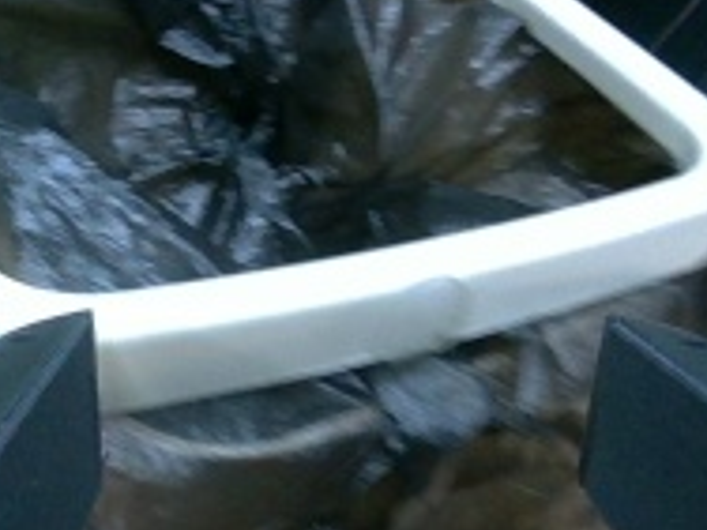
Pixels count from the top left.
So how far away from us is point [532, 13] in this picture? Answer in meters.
0.220 meters.

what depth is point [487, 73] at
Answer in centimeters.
22.5 centimeters.

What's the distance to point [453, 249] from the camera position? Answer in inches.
5.6 inches.

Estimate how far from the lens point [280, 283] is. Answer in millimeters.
128 millimeters.

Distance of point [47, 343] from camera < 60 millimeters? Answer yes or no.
No.

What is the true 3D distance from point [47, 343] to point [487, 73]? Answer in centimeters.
16.7 centimeters.

